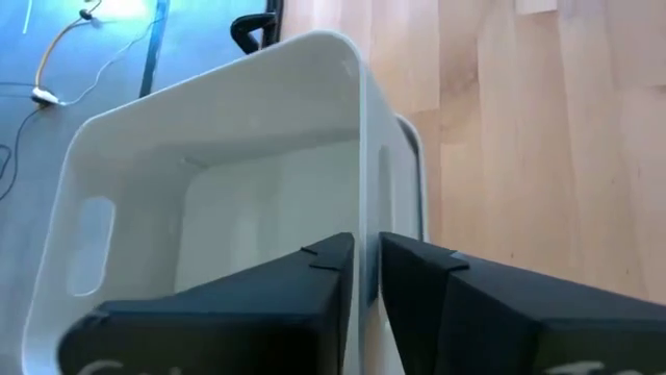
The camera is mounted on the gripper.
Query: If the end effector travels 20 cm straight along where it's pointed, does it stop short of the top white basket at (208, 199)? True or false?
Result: false
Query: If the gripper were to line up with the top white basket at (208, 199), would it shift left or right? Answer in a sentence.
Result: Relative to the end effector, the top white basket at (208, 199) falls on the left.
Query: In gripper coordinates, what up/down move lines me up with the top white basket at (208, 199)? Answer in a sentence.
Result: The up/down move of the end effector in its own frame that lines it up with the top white basket at (208, 199) is 4.7 cm down.
